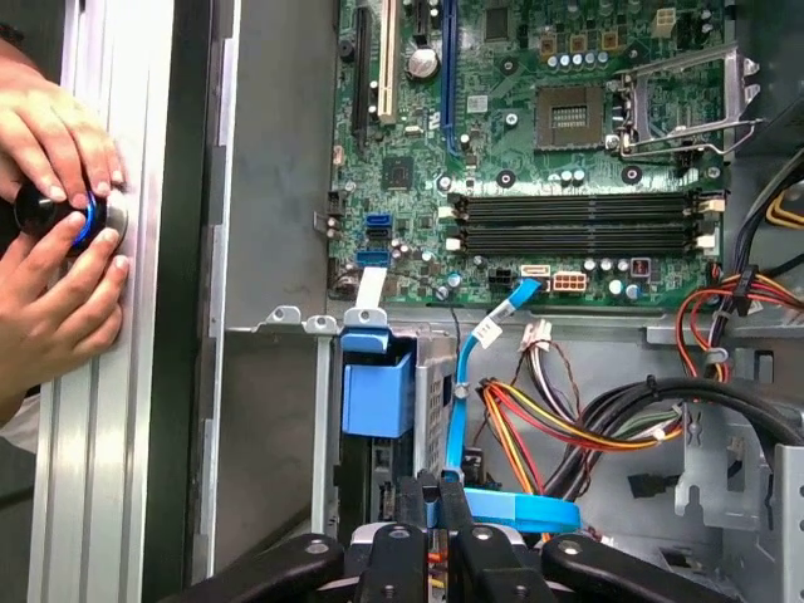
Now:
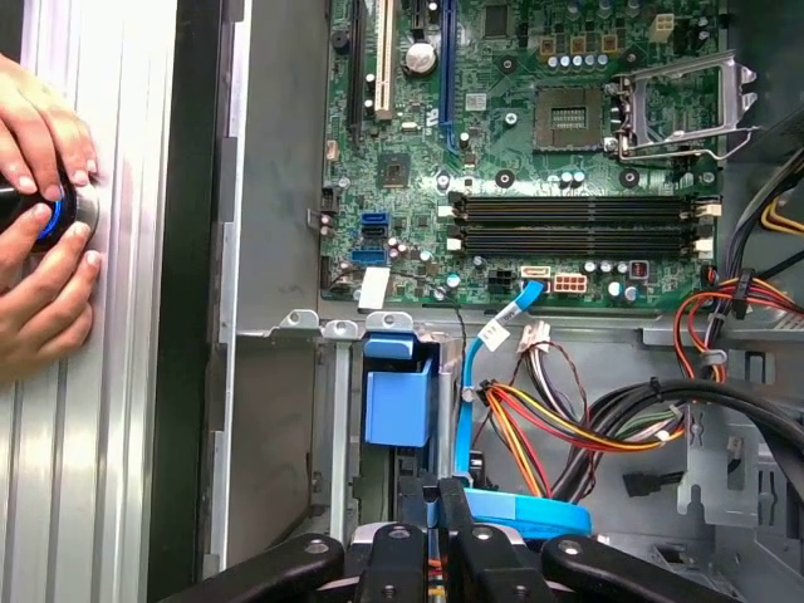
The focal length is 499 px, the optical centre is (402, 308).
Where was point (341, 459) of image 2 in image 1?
[322, 448]
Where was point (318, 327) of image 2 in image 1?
[300, 322]
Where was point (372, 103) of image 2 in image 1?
[375, 109]
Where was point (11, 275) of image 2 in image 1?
[49, 277]
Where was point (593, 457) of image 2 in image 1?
[588, 456]
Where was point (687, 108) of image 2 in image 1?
[692, 103]
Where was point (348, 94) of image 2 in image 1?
[353, 101]
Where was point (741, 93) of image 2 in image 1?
[744, 85]
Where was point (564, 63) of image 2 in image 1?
[564, 62]
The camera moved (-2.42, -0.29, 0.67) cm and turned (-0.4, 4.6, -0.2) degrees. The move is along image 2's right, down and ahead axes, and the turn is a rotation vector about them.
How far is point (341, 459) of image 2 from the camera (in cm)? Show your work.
In image 1: (322, 448)
Lens distortion: small
With the camera's turn undone = (322, 448) rotated by (0.4, -4.6, 0.2) degrees = (280, 446)
Disparity in x = 280 - 341 = -61 px
Pixels from centre = 280 - 402 = -122 px
Depth = (focal length · move right - pixels from centre · move ahead) / disparity = (499 · (-2.42) - (-122) · 0.67) / (-61) = (-1207.58 - (-81.74)) / (-61) = -1125.84 / (-61) = 18.5 cm
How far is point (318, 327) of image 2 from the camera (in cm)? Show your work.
In image 1: (300, 322)
Lens distortion: small
With the camera's turn undone = (300, 322) rotated by (0.4, -4.6, 0.2) degrees = (257, 318)
Disparity in x = 257 - 318 = -61 px
Pixels from centre = 257 - 402 = -145 px
Depth = (focal length · move right - pixels from centre · move ahead) / disparity = (499 · (-2.42) - (-145) · 0.67) / (-61) = (-1207.58 - (-97.15)) / (-61) = -1110.43 / (-61) = 18.2 cm
